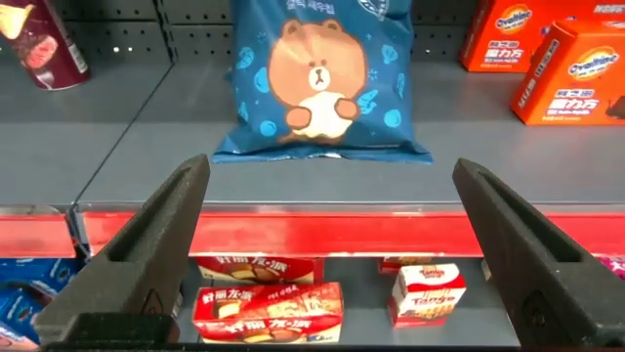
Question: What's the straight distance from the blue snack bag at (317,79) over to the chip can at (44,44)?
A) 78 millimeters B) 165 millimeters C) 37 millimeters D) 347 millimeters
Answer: D)

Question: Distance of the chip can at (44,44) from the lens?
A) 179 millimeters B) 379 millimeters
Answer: B)

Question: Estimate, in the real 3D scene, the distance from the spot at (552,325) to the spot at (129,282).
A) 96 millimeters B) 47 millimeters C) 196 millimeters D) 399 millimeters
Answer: A)

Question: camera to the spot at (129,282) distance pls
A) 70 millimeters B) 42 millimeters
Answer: A)

